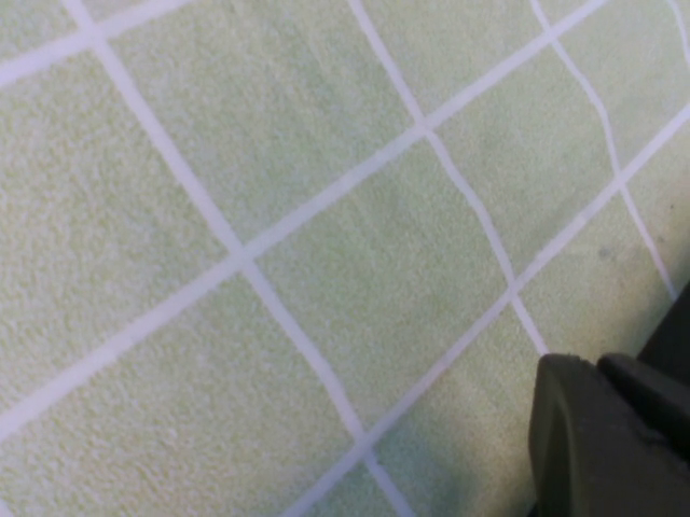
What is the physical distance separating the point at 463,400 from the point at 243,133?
0.065 meters

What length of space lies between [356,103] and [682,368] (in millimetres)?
94

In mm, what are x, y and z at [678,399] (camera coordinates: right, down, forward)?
(48, 19, 93)

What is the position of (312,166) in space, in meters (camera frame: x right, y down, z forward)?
(-0.005, -0.017, 0.112)

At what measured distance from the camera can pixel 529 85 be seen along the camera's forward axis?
0.470 feet

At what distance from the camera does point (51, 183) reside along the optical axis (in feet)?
0.298

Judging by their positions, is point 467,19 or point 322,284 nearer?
point 322,284

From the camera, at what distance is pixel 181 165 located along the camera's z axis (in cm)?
10.1

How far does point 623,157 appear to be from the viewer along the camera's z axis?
0.521 ft

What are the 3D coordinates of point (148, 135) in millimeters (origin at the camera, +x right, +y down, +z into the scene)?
(-29, -20, 98)

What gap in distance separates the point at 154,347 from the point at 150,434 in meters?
0.012

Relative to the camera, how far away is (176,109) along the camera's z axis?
10.1 centimetres

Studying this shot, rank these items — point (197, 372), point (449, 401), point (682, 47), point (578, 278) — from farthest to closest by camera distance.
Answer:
point (682, 47) > point (578, 278) > point (449, 401) > point (197, 372)

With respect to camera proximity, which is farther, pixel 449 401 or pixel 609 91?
pixel 609 91

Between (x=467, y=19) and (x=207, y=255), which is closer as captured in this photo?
(x=207, y=255)

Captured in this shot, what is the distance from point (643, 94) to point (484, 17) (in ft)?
0.175

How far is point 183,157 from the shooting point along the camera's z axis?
10.1 centimetres

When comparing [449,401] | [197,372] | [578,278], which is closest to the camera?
[197,372]

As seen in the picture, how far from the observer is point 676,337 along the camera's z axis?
15.4cm

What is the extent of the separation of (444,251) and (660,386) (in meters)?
0.044

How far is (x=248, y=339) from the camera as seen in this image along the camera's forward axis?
0.102 metres

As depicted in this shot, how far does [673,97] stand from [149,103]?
0.455ft

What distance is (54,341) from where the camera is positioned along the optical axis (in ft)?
0.291
